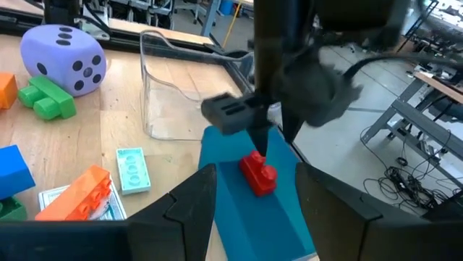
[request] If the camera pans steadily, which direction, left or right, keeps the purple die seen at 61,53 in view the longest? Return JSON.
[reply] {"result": "left"}
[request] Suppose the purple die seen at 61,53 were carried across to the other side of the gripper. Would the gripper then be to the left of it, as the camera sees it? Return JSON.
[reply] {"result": "yes"}
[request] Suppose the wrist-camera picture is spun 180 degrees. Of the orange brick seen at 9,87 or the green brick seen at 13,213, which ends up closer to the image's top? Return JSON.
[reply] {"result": "the green brick"}
